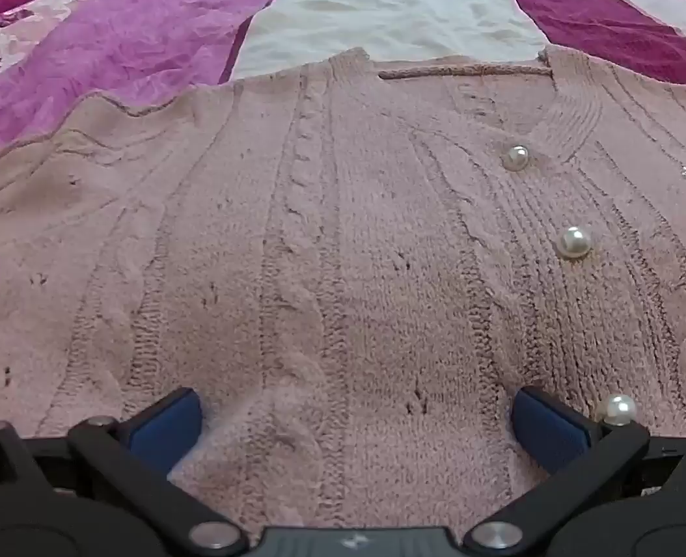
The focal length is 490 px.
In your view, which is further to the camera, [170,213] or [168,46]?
[168,46]

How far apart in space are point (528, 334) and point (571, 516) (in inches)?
3.21

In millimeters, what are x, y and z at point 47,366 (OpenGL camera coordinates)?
(-97, -29, -135)

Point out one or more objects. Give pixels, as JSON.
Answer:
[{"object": "dusty-pink cable-knit cardigan", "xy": [349, 242]}]

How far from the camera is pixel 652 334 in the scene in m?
0.134

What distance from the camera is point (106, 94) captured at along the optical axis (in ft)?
0.931

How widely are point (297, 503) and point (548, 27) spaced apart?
47.0 centimetres

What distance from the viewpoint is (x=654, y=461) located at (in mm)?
77

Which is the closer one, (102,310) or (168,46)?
(102,310)

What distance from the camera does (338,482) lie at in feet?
0.366

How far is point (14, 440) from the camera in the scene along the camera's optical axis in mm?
74

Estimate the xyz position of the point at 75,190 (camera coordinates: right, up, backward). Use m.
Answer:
(-0.139, 0.045, -0.221)

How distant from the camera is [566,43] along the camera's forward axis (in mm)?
372

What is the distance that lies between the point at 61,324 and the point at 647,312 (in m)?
0.201

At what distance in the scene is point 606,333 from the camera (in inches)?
5.35

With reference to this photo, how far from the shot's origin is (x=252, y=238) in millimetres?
178

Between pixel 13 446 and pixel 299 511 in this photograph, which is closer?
pixel 13 446

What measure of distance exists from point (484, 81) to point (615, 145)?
11.1cm
